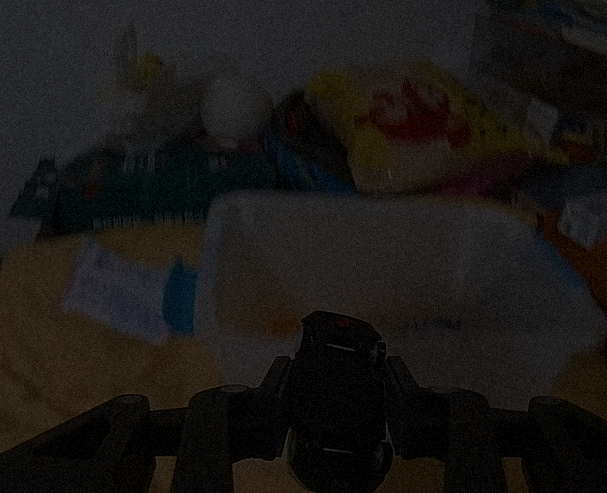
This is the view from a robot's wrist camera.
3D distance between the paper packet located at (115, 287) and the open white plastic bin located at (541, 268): 38 cm
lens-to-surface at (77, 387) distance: 34 cm
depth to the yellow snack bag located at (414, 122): 50 cm
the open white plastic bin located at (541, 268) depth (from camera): 35 cm
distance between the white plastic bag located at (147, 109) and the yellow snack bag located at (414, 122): 30 cm
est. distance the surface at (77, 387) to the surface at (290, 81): 53 cm
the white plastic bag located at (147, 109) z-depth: 51 cm
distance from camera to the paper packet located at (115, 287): 42 cm
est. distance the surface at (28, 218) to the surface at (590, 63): 72 cm
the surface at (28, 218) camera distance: 49 cm
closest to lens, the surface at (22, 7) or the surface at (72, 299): the surface at (72, 299)
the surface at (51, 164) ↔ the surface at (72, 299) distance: 32 cm
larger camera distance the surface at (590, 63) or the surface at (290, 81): the surface at (290, 81)
